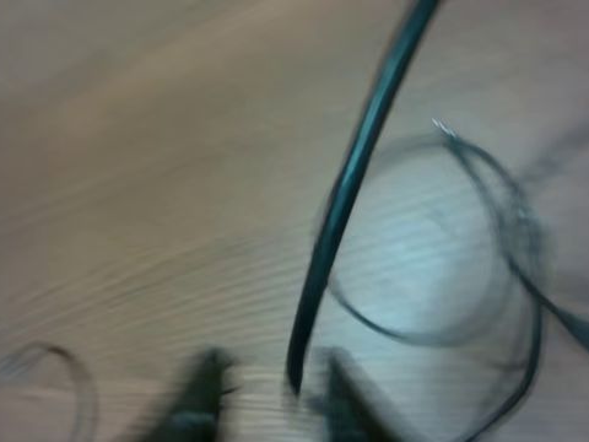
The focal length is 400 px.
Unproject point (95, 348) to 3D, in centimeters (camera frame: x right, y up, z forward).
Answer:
(-22.5, -14.3, 43.9)

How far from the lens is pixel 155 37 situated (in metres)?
0.455

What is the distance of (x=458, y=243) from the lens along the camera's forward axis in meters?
0.312

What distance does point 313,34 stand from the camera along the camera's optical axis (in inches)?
15.22

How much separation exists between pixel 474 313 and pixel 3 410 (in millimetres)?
559

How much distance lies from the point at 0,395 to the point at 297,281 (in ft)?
1.420

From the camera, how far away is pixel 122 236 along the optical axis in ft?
1.464

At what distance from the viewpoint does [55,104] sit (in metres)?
0.526

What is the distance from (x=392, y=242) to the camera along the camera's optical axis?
33.1cm

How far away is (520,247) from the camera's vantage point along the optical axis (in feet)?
0.969

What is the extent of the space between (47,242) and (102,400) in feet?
0.693

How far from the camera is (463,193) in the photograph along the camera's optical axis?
0.315 m

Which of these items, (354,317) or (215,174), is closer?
(354,317)

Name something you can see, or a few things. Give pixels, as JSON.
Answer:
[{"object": "cable", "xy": [351, 184]}]

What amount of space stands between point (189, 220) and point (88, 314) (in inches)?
6.75

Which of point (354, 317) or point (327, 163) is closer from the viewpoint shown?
point (354, 317)

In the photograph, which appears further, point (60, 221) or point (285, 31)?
point (60, 221)

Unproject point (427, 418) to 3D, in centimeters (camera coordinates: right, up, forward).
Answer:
(10.0, -14.9, 30.3)
